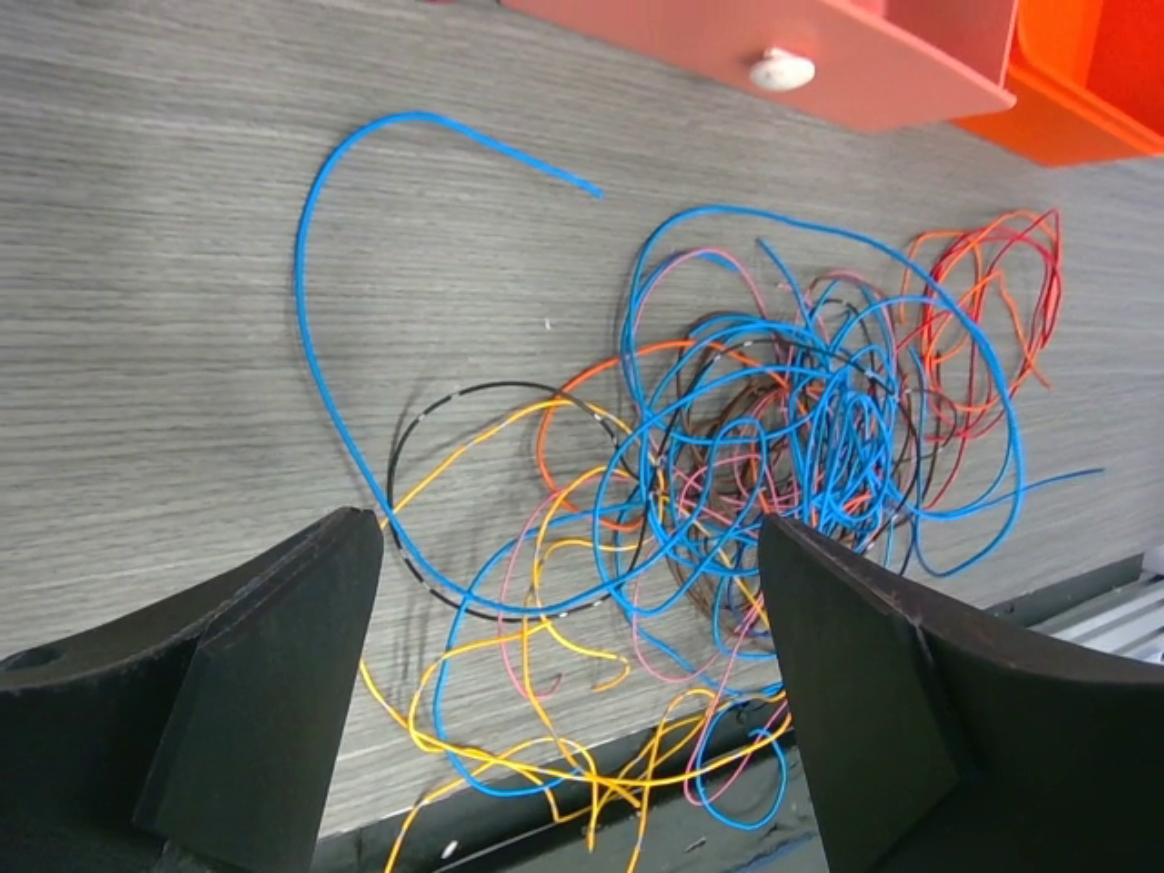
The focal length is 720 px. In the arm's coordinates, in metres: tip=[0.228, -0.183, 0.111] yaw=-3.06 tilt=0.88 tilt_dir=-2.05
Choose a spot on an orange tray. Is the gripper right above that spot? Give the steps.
Orange tray: pixel (1110, 122)
Spot straight below the gripper: (406, 454)
Offset right in the picture ≈ 0.316 m
Offset up in the picture ≈ 0.133 m
Picture right, in the arm's axes = (cos(yaw), sin(yaw)) = (cos(-3.06), sin(-3.06)) = (-0.997, -0.082)
Picture up, in the arm's axes = (-sin(yaw), cos(yaw)) = (0.082, -0.997)
Move = offset right · picture right + offset up · picture up = 0.316 · (-0.997, -0.082) + 0.133 · (0.082, -0.997) = (-0.304, -0.159) m
New position = tip + move = (0.228, -0.183) + (-0.304, -0.159) = (-0.076, -0.342) m
Length of the move = √((-0.304)² + (-0.159)²) = 0.343 m
Lined up (within 0.02 m)? 0.343 ≥ 0.02, so no
